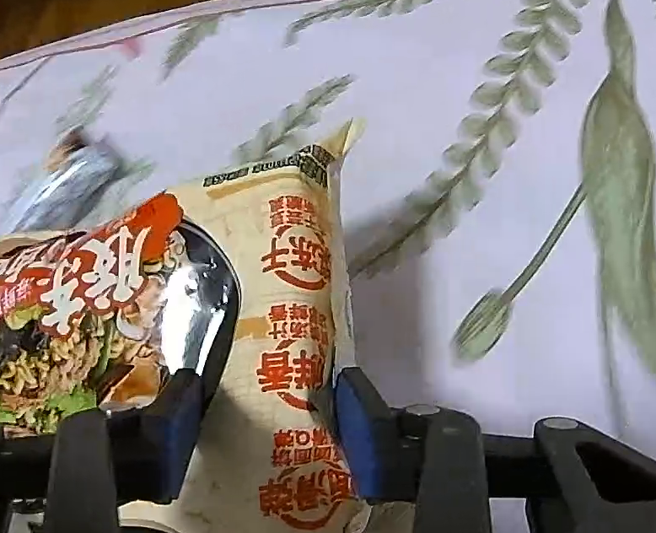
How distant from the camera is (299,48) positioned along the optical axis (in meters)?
0.320

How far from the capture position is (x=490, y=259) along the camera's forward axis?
0.771ft

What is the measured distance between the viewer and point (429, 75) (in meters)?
0.282

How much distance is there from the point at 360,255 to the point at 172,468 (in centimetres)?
16.6

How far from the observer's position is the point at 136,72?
0.370 metres

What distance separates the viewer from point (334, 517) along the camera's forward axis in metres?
0.135

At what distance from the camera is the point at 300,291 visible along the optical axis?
144mm

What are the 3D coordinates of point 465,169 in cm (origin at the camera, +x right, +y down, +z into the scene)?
(5.7, -3.9, 25.4)

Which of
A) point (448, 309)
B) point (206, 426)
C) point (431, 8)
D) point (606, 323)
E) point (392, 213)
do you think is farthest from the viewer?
point (431, 8)

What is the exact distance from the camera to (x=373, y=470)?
0.101 metres

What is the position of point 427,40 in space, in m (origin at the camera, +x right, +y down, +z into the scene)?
(0.050, -0.110, 0.292)

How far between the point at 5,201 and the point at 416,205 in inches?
10.14

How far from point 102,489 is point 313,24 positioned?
303 mm

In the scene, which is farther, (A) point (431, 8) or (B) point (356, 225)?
(A) point (431, 8)

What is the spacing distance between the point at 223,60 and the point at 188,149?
0.063 m

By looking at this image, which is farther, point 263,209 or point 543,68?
point 543,68

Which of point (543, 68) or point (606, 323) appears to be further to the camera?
point (543, 68)

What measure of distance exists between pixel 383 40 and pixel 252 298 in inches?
8.00

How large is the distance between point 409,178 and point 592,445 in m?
0.188

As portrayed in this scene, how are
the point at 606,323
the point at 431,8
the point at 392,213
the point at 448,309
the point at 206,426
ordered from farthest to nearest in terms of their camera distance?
the point at 431,8
the point at 392,213
the point at 448,309
the point at 606,323
the point at 206,426

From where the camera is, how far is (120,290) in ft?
0.530

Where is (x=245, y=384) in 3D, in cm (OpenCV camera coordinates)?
(-1.8, 2.7, 14.0)

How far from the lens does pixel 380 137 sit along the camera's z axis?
0.905 feet
